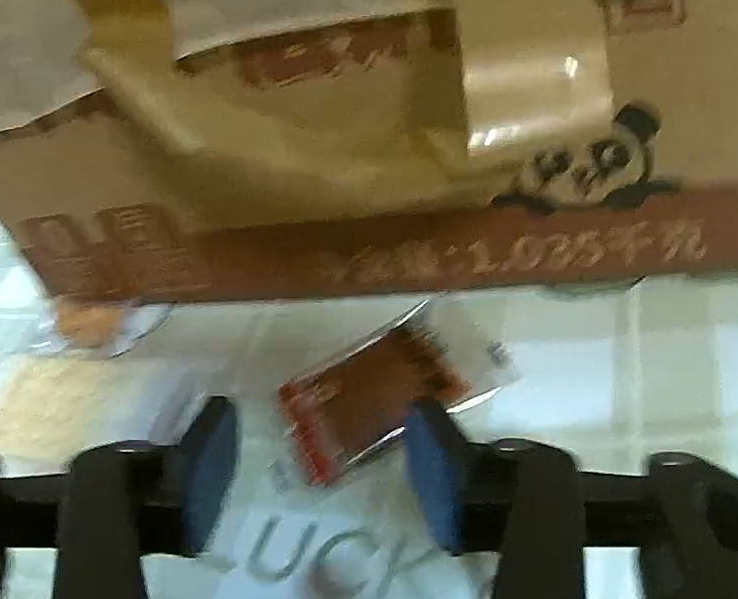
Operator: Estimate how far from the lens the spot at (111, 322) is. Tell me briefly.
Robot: The camera is 28.2 centimeters from the spot at (111, 322).
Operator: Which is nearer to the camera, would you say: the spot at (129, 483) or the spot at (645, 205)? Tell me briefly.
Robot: I'd say the spot at (129, 483).
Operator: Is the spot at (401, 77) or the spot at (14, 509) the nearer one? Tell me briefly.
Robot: Going with the spot at (14, 509).
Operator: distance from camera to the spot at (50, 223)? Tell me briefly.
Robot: The spot at (50, 223) sits about 26.8 centimeters away.
